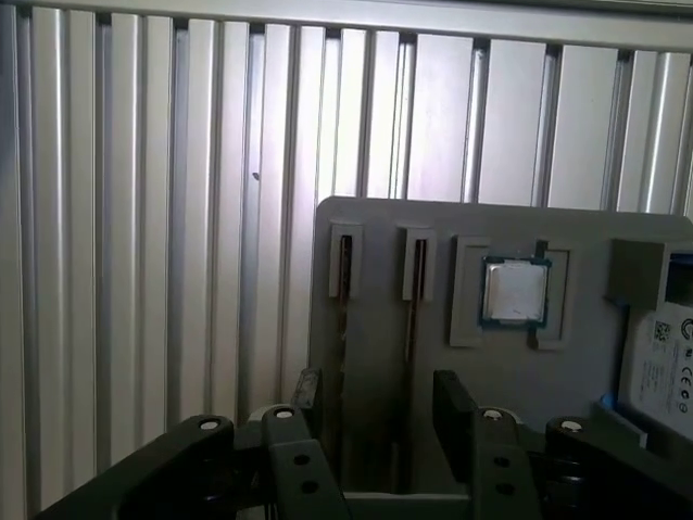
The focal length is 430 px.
range to the ribbed aluminium table at (161, 216)	0.232 m.
the ram at (411, 325) depth (from camera)	0.230 m.
true distance the ribbed aluminium table at (161, 216) to the grey holder at (378, 228)	0.118 m.
camera range to the square processor chip at (515, 292)	0.220 m.
the grey holder at (378, 228) camera distance	0.225 m.
